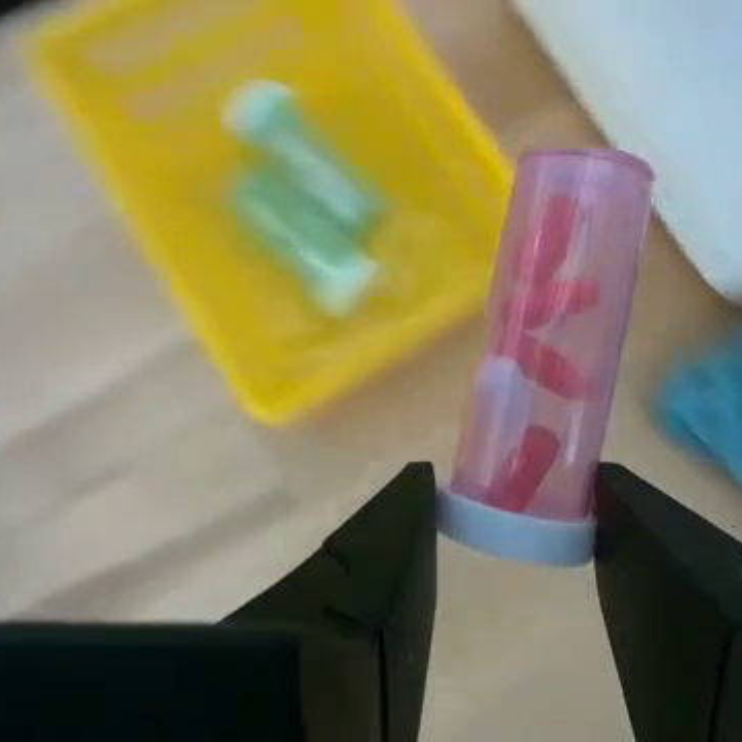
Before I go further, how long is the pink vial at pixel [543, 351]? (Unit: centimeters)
6.3 centimeters
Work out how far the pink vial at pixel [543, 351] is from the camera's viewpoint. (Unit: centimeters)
10.5 centimeters
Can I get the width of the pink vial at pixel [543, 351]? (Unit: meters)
0.021 meters
